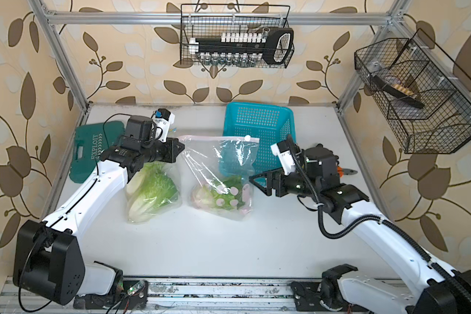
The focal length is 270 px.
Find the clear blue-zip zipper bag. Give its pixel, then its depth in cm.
(162, 199), 85.0 cm
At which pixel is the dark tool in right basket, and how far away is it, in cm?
(377, 81), 77.3 cm
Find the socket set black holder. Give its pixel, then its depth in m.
(274, 45), 0.849 m
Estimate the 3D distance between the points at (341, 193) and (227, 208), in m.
0.338
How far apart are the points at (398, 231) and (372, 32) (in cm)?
79.4
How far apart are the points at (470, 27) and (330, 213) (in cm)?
60.2
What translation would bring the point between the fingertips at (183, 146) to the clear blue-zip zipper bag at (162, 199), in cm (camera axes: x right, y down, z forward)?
-6.9, 16.8, 2.2
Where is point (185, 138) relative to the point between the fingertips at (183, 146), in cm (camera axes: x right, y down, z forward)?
0.7, -2.5, 0.1
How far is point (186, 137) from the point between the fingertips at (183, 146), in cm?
2.9
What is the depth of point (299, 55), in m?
1.065
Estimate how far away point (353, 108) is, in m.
1.194
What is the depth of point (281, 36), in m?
0.828
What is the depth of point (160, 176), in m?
0.864
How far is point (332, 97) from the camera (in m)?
1.232
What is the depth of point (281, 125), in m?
1.100
